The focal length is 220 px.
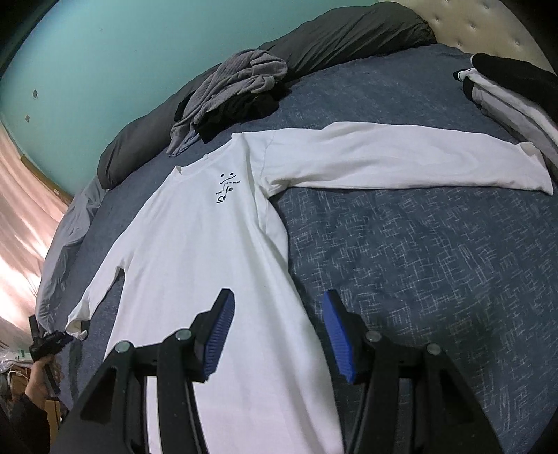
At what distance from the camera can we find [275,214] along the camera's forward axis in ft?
0.91

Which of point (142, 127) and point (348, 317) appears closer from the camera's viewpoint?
point (348, 317)

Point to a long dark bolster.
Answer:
(334, 38)

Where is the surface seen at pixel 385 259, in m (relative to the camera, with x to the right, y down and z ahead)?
(0.107, 0.019, 0.196)

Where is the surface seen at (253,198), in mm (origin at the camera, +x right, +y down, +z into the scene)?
(-38, -64, 318)

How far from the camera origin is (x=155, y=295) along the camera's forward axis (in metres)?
0.30

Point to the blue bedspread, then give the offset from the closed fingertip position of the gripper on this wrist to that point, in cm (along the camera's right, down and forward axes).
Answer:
(400, 265), offset (11.6, -1.2, 5.3)

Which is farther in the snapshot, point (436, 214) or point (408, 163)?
point (408, 163)

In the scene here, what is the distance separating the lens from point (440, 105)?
262mm

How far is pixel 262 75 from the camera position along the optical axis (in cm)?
50.8

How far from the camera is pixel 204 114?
572 millimetres

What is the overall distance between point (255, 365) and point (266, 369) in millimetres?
14

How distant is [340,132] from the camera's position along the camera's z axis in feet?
1.02

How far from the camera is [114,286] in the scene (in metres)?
0.39

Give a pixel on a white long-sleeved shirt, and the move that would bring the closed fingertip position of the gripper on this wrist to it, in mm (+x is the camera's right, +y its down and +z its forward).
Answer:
(195, 258), offset (-125, -9, 174)

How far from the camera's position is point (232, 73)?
22.62 inches

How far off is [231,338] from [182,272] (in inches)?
5.66

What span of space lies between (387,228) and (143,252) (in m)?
0.44

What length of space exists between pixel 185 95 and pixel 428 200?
938mm

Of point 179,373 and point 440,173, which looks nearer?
point 179,373
